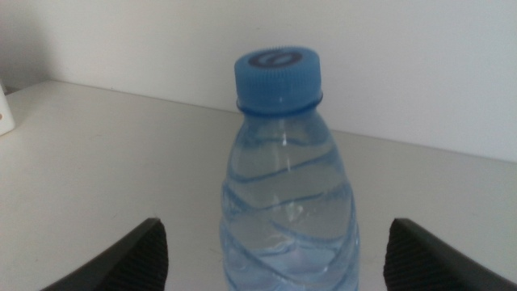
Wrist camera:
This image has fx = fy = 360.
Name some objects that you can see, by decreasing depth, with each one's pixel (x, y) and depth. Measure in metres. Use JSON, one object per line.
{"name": "white plastic object", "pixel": [6, 120], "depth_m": 0.488}
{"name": "clear plastic water bottle", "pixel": [317, 256], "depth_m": 0.262}

